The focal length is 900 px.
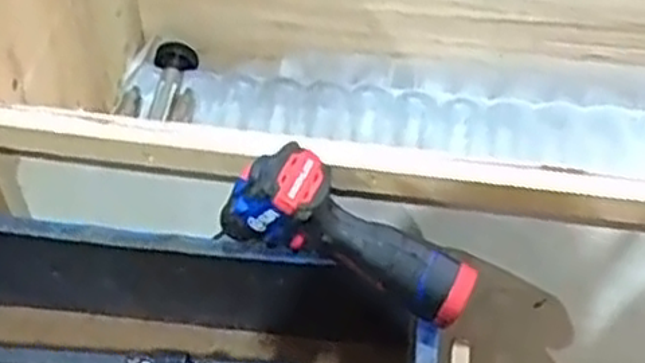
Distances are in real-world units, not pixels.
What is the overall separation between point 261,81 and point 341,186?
2.276 ft

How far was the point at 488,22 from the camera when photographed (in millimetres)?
1363

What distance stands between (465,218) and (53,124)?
14.39 inches

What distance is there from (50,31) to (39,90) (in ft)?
0.286

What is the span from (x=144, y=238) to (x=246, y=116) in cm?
60.5

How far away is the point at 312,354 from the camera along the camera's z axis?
34.83 inches

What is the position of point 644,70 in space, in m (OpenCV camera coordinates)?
(0.499, -0.172, 1.385)

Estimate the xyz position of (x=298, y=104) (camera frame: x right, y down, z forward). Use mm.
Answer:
(-36, -119, 1378)

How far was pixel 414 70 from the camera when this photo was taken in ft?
4.581

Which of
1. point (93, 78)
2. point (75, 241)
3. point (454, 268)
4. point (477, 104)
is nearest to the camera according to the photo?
point (454, 268)

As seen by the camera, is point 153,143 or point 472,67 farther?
point 472,67

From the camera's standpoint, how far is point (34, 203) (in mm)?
874

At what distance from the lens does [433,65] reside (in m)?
1.398

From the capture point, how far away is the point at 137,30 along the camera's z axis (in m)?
1.409

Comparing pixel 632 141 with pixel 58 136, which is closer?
pixel 58 136

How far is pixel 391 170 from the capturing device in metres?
0.732

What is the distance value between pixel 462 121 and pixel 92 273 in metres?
0.679

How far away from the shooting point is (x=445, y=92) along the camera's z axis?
140.2 cm

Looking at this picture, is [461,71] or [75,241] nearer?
[75,241]

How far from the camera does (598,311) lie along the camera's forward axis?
34.42 inches

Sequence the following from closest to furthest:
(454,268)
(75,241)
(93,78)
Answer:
(454,268)
(75,241)
(93,78)

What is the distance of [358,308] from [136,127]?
263mm

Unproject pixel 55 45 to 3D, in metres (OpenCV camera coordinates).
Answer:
(-0.330, -0.169, 1.118)
